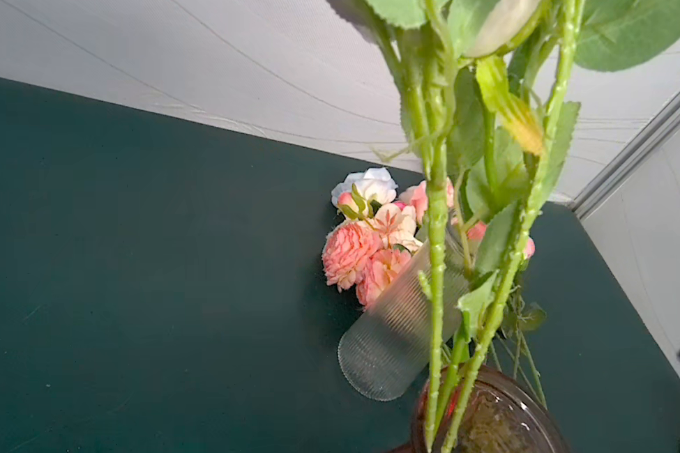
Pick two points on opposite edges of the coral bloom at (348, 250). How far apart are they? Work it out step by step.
Actual span ≈ 7.4 cm
Edge pixels: (328, 284), (365, 224)
Span in the image = sqrt((365 - 328)^2 + (284 - 224)^2) = 70 px
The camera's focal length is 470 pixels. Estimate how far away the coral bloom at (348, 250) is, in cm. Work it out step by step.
Distance = focal length * actual span / span in the image = 470 * 7.4 / 70 = 49.7 cm
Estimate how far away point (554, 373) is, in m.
0.607
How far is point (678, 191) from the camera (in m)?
0.787
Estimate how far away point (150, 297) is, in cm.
46.1
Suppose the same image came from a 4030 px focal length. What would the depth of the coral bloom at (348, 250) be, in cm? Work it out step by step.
Distance = focal length * actual span / span in the image = 4030 * 7.4 / 70 = 426.0 cm
